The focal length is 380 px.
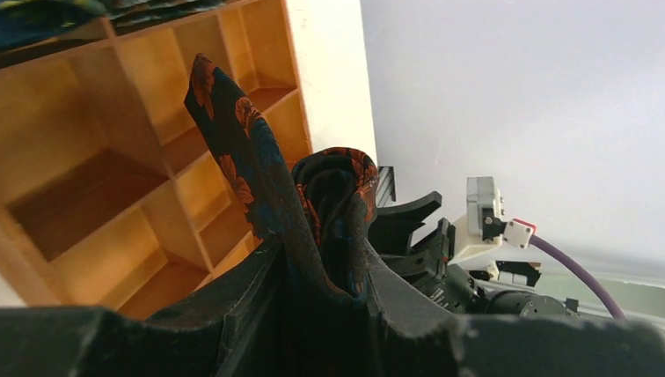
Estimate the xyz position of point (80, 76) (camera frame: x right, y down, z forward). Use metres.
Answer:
(-0.146, -0.065, 0.221)

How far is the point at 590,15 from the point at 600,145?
0.226 meters

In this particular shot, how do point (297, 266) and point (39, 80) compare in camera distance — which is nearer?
point (297, 266)

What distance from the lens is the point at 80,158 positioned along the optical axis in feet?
0.757

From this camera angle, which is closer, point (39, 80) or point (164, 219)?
point (39, 80)

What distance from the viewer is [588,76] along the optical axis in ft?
1.896

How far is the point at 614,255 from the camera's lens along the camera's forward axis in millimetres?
791

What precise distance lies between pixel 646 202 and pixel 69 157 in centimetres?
87.5

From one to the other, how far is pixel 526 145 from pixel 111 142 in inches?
25.76

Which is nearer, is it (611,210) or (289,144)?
(289,144)

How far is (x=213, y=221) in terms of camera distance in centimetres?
34.4

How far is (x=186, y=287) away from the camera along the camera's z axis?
10.88 inches

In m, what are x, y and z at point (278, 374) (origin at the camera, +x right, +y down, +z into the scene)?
(-0.015, 0.053, 0.106)

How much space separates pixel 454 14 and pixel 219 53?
44.8cm

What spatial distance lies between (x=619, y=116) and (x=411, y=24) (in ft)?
1.198

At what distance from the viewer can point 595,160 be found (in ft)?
2.175

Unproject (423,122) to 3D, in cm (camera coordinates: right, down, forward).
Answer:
(17.1, -12.2, 71.6)

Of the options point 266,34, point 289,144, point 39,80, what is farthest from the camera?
point 289,144

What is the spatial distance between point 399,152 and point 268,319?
707 mm

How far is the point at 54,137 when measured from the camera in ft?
0.714

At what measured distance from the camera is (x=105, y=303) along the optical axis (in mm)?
258

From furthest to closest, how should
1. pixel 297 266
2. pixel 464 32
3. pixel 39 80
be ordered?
pixel 464 32, pixel 39 80, pixel 297 266

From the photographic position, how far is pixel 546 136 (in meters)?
0.657
